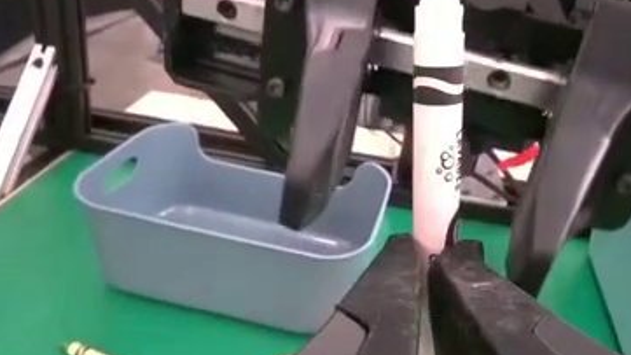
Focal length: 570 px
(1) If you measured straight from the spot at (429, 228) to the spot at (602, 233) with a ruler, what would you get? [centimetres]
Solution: Just about 44.1 centimetres.
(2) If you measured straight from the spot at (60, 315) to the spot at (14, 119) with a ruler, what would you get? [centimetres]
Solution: Just about 22.1 centimetres.
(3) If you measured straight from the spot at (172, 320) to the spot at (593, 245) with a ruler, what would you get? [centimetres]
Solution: Just about 36.2 centimetres.
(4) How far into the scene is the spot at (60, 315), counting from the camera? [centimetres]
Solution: The spot at (60, 315) sits about 40.3 centimetres away.
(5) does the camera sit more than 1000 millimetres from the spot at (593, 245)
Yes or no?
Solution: No
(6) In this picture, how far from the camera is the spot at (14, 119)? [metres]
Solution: It's about 0.539 metres away.
